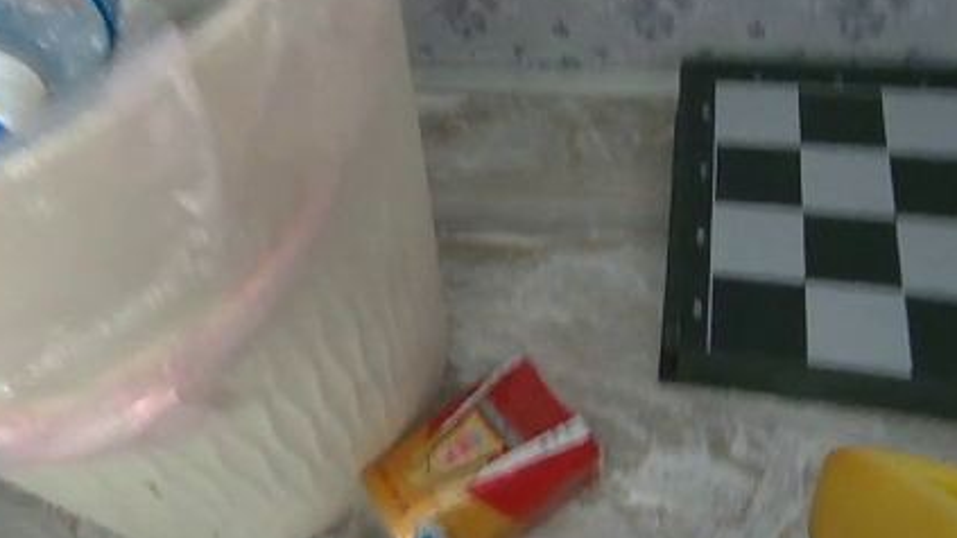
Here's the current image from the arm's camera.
Which way, and how far, should the hand shift sideways to be centered on the bin at (311,324)?
=> Left by 1.9 cm.
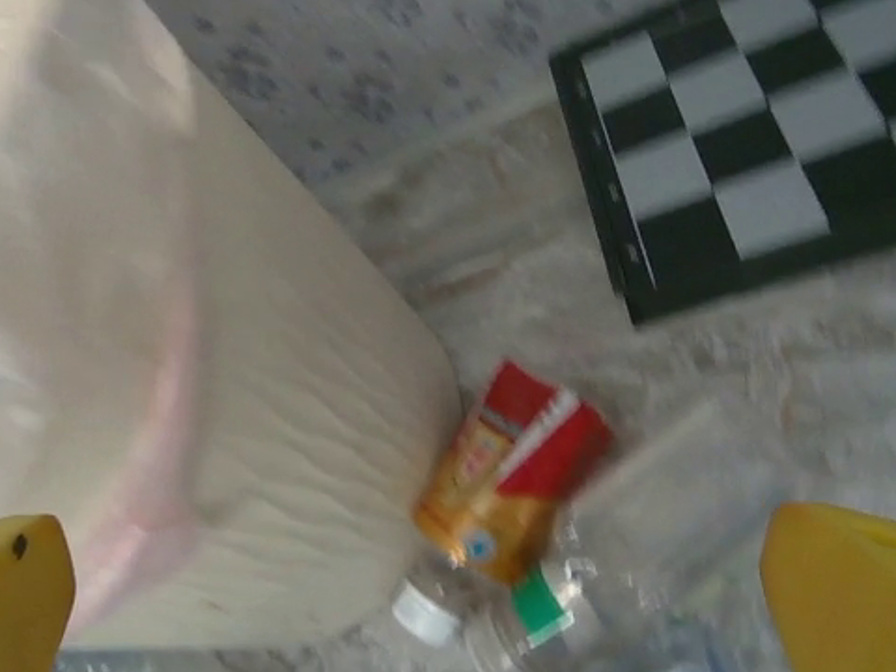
Which way, and how far, should the hand shift sideways to be centered on the orange bottle at (504,478)?
=> Right by 4.2 cm.
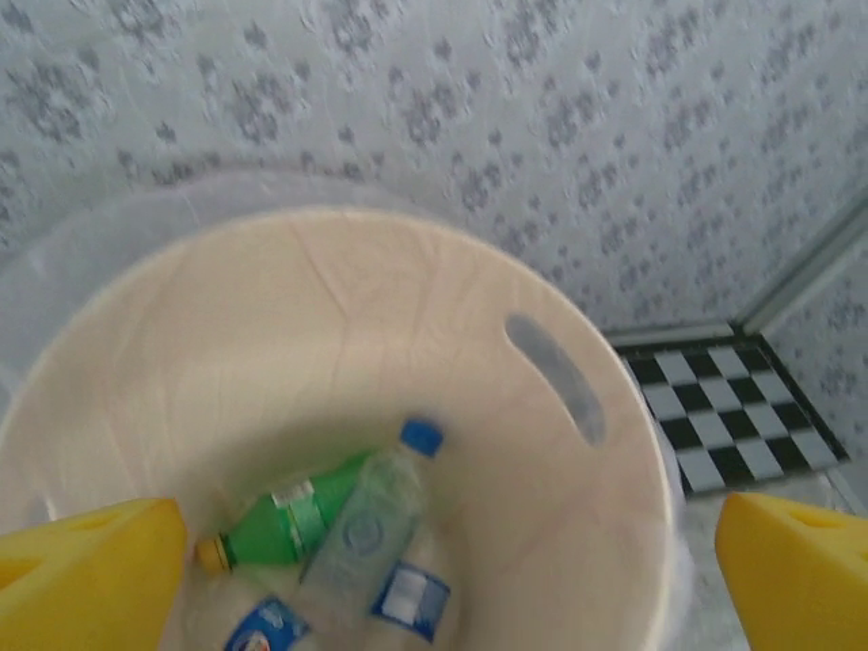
Which way, and how far, should the hand shift sideways to be centered on the bin at (273,326)?
=> Left by 10.8 cm.
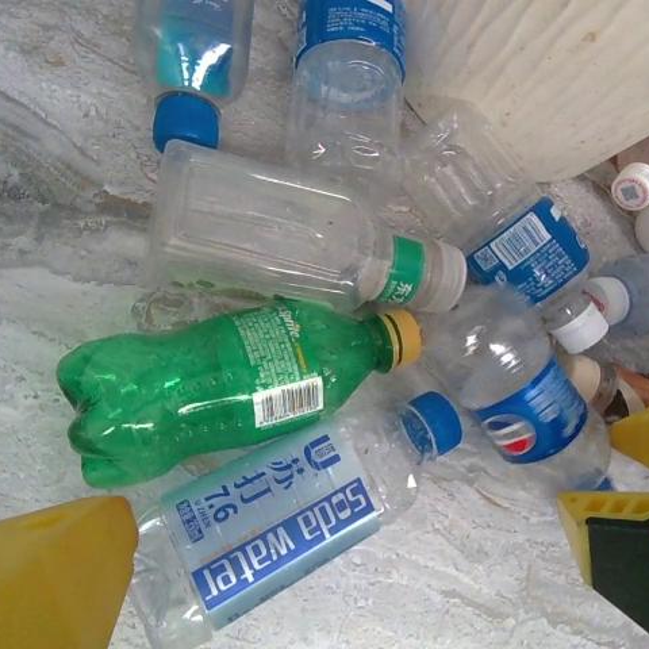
Which way, and how far, should the hand shift sideways to be centered on the green bottle?
=> Left by 7.6 cm.
